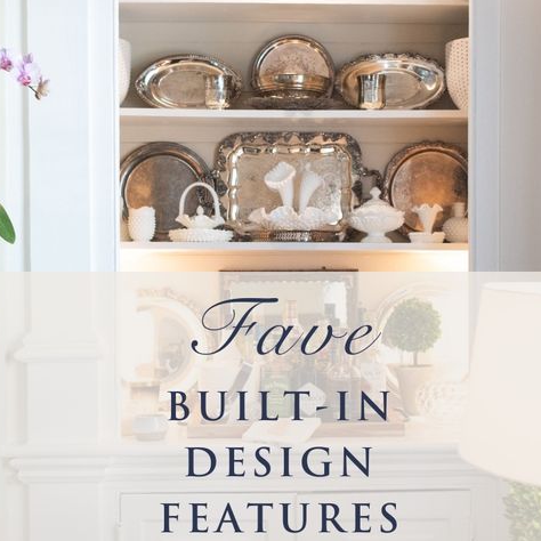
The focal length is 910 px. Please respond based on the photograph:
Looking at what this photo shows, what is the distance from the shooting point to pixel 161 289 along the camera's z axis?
2751 millimetres

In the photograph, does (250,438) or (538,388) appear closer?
(538,388)

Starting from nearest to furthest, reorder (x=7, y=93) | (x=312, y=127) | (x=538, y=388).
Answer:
1. (x=538, y=388)
2. (x=7, y=93)
3. (x=312, y=127)

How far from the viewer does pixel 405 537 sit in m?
2.45

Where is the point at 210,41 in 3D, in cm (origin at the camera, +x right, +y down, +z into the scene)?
(-19, -71, 281)

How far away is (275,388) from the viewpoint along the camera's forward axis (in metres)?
2.63

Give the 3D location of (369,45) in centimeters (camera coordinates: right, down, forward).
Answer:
(31, -70, 281)

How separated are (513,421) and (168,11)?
182 centimetres

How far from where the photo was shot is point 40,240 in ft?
7.70

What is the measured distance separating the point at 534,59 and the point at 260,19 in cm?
86

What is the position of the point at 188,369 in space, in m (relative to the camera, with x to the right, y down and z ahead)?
(-0.24, 0.29, 2.69)

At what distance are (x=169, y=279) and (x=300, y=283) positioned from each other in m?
0.40

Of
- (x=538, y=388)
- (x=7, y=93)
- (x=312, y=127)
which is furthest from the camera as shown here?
(x=312, y=127)

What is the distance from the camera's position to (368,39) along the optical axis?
2809mm

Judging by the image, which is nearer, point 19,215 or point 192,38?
point 19,215

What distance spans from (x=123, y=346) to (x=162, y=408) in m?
0.22

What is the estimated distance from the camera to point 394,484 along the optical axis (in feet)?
8.01

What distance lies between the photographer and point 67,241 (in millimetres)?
2352

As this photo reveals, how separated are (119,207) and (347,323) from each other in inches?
32.0

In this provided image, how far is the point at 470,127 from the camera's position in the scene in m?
2.40

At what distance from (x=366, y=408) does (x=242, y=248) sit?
1.94 feet

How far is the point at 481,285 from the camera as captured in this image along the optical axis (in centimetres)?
242

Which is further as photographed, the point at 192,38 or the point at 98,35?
the point at 192,38
